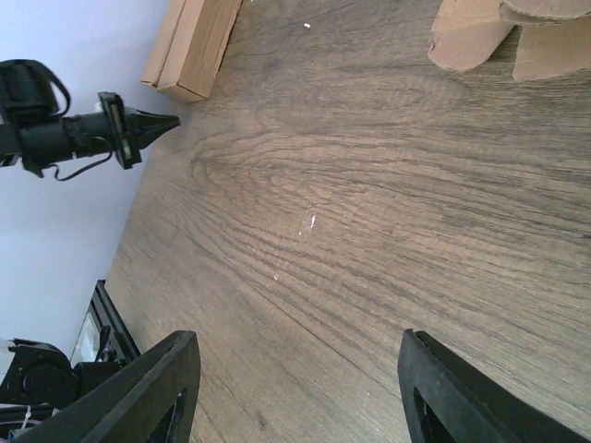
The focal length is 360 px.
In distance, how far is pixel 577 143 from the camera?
0.18 metres

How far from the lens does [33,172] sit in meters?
0.47

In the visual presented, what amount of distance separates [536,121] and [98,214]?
737 millimetres

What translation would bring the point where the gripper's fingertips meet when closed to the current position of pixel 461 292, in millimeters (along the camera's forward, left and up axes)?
(113, -96, -7)

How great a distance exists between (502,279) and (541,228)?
0.108ft

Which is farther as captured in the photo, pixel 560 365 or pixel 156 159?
pixel 156 159

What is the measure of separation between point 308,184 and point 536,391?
0.731 ft

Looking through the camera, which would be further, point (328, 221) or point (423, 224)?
point (328, 221)

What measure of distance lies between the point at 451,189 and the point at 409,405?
168 millimetres

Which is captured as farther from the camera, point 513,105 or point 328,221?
point 328,221

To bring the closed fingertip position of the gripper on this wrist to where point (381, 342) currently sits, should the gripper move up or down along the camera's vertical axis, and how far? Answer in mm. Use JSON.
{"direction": "down", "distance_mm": 46}

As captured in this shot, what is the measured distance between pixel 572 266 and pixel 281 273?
216mm

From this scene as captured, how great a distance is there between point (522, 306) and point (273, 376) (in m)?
0.20

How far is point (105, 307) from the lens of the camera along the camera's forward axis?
662 millimetres

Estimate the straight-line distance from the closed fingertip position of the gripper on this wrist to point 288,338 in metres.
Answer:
0.22

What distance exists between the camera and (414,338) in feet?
0.30

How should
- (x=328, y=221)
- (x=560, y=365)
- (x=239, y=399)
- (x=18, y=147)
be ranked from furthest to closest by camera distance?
(x=18, y=147)
(x=239, y=399)
(x=328, y=221)
(x=560, y=365)

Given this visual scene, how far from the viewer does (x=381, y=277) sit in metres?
0.25

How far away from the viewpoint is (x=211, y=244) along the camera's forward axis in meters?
0.44

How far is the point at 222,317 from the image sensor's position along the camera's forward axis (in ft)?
1.25

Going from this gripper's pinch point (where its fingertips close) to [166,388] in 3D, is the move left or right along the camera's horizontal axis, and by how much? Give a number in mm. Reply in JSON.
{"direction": "left", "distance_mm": 30}

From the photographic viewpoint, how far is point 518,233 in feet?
0.64

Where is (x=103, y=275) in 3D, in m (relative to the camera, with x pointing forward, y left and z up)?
(0.750, 0.398, -0.113)

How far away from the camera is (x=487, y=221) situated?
207 millimetres

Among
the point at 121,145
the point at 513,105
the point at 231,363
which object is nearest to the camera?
the point at 513,105

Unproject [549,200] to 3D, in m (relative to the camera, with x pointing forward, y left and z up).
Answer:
(0.187, -0.134, 0.011)

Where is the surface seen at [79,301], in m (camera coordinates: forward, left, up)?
(0.734, 0.439, -0.164)
